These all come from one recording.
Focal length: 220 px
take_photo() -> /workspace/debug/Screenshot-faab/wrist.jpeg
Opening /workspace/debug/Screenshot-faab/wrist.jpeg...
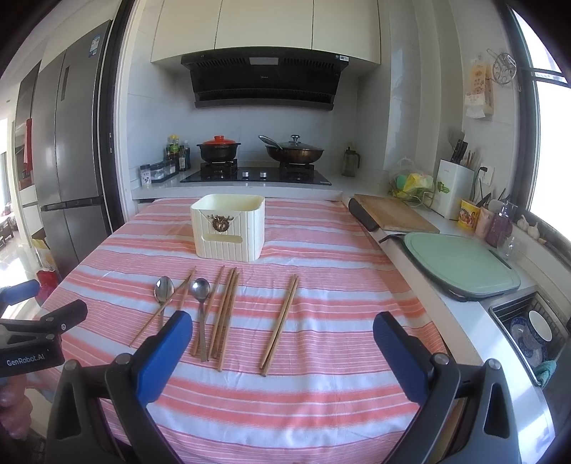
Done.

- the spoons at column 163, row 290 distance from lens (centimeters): 37
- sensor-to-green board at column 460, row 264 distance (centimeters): 40
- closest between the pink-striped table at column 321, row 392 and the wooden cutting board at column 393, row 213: pink-striped table
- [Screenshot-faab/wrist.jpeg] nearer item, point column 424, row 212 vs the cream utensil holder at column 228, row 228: cream utensil holder at column 228, row 228
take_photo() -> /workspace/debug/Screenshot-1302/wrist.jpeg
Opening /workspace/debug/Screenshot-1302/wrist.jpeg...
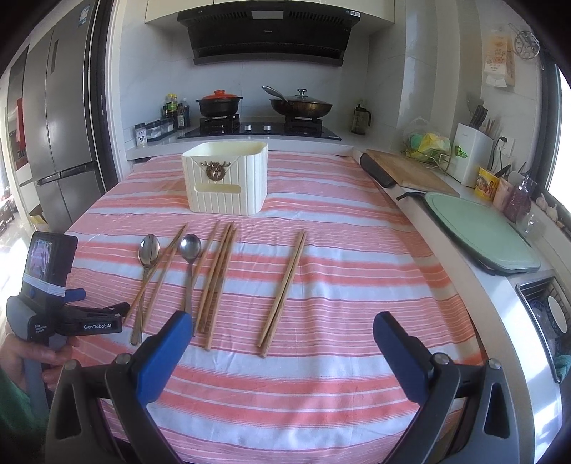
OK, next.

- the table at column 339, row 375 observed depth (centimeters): 20
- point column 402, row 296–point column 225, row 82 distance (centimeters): 145
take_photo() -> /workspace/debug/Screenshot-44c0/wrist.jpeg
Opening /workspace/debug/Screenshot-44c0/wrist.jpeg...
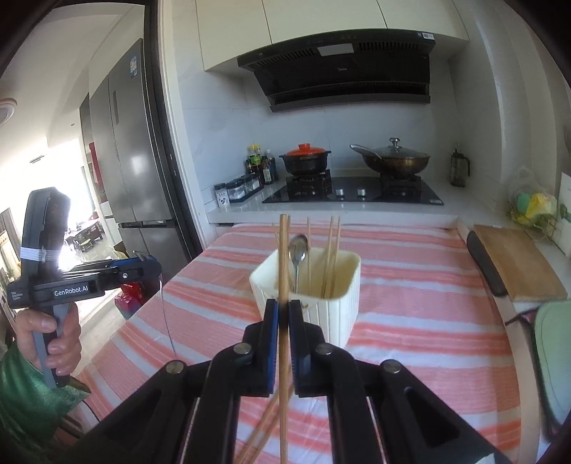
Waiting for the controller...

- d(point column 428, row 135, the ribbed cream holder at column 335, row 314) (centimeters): 118
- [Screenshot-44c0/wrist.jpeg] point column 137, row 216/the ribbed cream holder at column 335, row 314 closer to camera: ribbed cream holder at column 335, row 314
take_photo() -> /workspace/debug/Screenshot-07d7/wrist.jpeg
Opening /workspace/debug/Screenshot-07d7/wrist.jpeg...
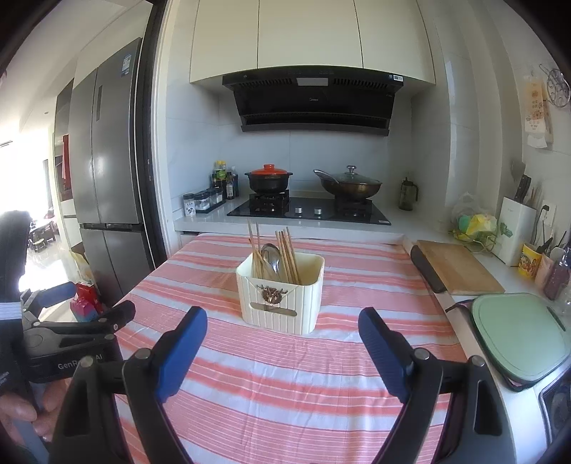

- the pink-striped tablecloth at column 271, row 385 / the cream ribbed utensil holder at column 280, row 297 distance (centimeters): 16
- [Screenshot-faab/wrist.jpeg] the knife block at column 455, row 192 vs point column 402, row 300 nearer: point column 402, row 300
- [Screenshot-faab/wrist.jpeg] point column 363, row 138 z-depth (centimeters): 118
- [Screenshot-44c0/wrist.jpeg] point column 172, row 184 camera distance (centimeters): 87
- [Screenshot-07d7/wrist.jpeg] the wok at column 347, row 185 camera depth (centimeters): 93
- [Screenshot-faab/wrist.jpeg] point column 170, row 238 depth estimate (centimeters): 58
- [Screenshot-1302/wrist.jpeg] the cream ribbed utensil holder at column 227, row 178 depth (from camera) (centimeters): 39
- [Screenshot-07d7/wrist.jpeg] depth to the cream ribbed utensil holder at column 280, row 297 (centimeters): 39
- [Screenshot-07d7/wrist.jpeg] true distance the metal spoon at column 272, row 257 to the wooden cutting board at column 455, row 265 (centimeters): 54
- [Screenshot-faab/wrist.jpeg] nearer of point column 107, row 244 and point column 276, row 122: point column 107, row 244
